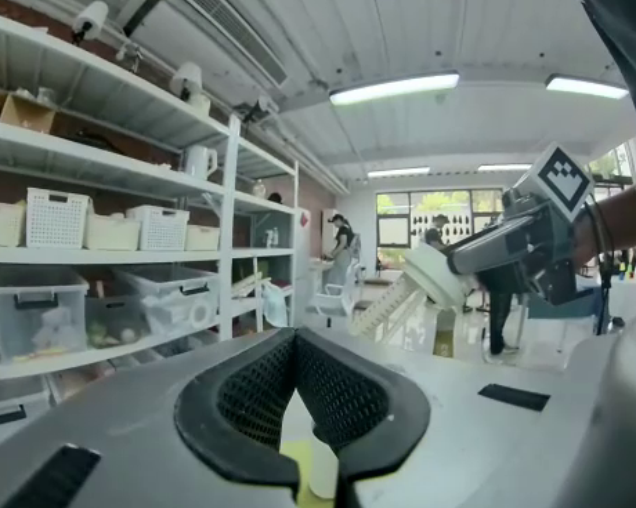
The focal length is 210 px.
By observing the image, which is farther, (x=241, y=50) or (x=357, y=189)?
(x=357, y=189)

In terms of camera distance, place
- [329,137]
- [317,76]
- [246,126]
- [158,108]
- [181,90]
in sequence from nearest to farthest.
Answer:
[158,108] → [181,90] → [317,76] → [246,126] → [329,137]

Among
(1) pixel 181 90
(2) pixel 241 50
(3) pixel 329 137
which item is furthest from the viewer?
(3) pixel 329 137

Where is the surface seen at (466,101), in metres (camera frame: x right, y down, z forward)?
(1.969, -1.854, 1.990)

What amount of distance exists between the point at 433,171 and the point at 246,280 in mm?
5163

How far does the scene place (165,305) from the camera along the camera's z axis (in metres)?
0.857

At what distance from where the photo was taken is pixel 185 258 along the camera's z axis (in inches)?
39.74

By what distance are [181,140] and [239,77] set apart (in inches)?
32.31

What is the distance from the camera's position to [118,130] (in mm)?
897

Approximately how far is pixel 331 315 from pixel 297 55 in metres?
2.665

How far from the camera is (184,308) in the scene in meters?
0.947

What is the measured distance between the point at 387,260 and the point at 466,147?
345.8 centimetres

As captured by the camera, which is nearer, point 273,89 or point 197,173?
point 197,173

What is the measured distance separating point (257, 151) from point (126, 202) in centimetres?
110.5

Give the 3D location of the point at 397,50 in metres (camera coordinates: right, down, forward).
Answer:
(0.824, -1.874, 1.396)

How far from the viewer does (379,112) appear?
2.470 m

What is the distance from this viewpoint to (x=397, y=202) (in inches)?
219.77

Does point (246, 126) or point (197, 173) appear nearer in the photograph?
point (197, 173)

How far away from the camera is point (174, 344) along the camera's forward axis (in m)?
1.338

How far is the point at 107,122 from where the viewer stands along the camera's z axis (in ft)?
2.611

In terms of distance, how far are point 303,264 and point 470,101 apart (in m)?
3.021

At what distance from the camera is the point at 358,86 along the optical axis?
1.565 meters

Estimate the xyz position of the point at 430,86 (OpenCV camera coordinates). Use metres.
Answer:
(1.081, -1.478, 1.454)
